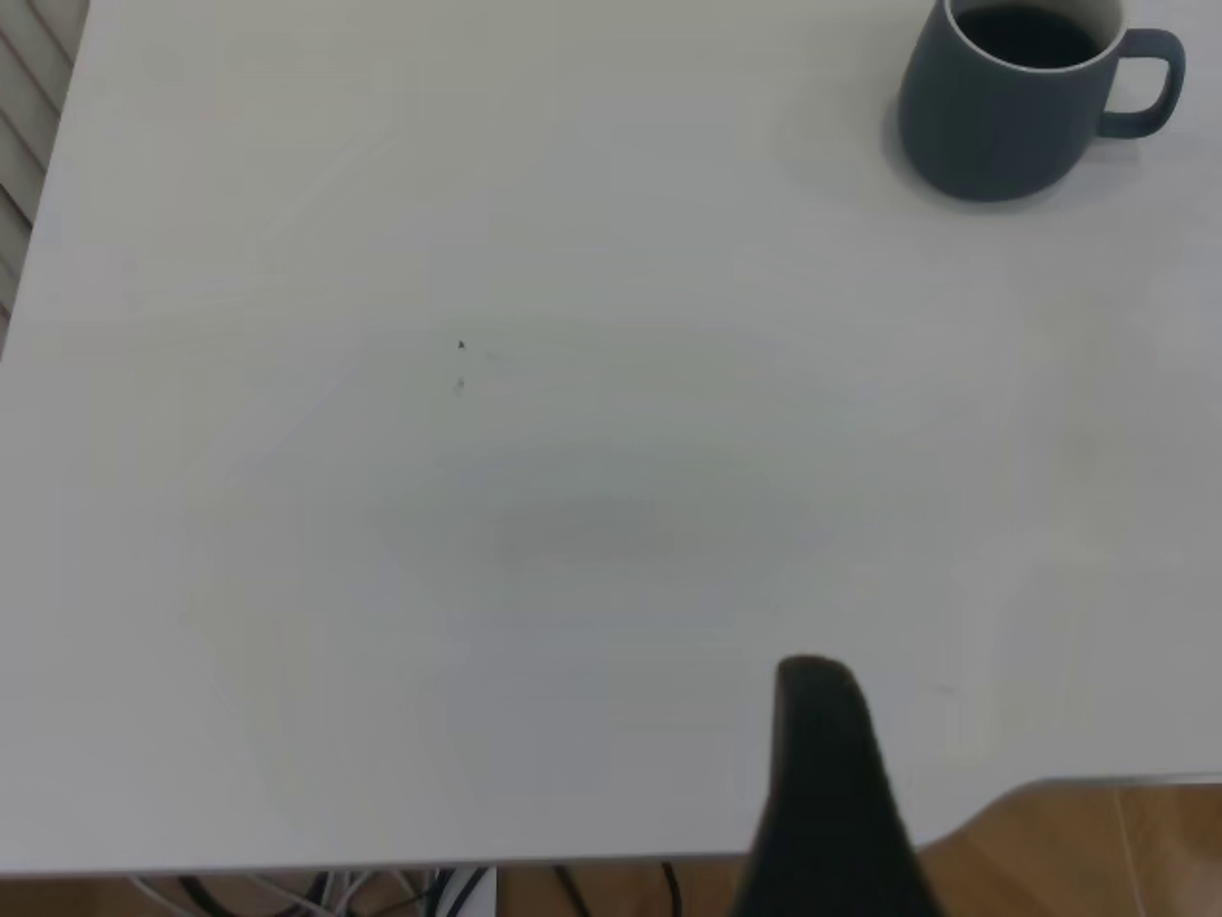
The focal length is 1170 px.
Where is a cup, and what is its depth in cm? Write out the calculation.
Position in the image: (1003, 104)
Edge pixels: (900, 100), (1177, 100)
Apparent size = 1177 − 900 = 277 px
Actual size ≈ 13.2 cm
Distance from the camera = focal length × actual size / apparent size = 1170 × 13.2 / 277 = 55.8 cm
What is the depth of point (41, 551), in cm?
52.2
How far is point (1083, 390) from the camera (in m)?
0.54
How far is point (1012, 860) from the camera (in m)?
1.24
